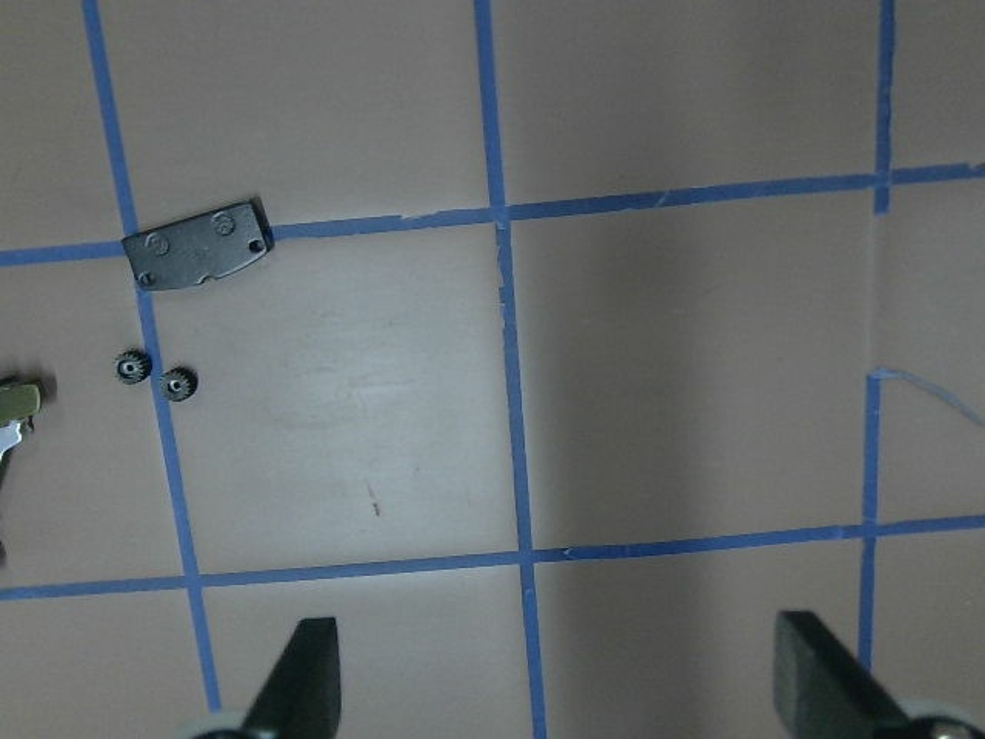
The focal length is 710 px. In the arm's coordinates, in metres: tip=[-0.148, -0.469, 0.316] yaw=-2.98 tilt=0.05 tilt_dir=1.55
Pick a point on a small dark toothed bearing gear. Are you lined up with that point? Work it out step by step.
Small dark toothed bearing gear: pixel (131, 362)
Spot straight below the gripper: (522, 377)
Gap right in the picture ≈ -0.261 m
Gap up in the picture ≈ 0.017 m
Picture right, in the arm's axes = (cos(yaw), sin(yaw)) = (cos(-2.98), sin(-2.98)) = (-0.987, -0.161)
Picture up, in the arm's axes = (-sin(yaw), cos(yaw)) = (0.161, -0.987)
Move = gap right × picture right + gap up × picture up = -0.261 × (-0.987, -0.161) + 0.017 × (0.161, -0.987) = (0.260, 0.025) m
Goal = tip + move = (-0.148, -0.469) + (0.260, 0.025) = (0.112, -0.444) m
Length of the move = √(0.260² + 0.025²) = 0.261 m
Lined up (within 0.02 m)? 0.261 ≥ 0.02, so no
